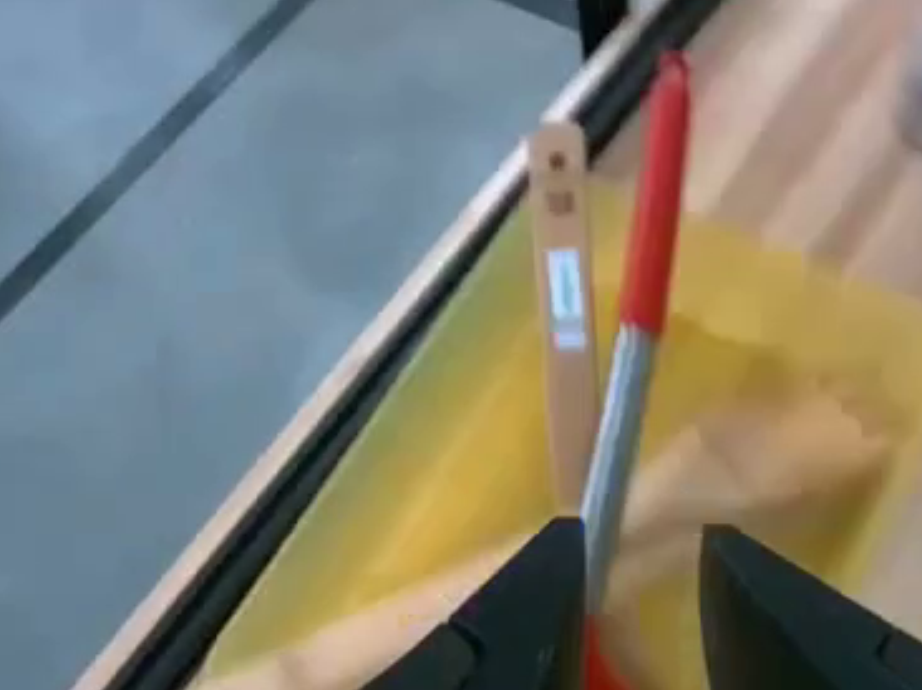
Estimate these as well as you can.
Ignoring sideways offset, the yellow tray at pixel (434, 489) is ahead of the fingertips along the approach axis by 228mm.
To line up with the yellow tray at pixel (434, 489), the gripper must shift left.
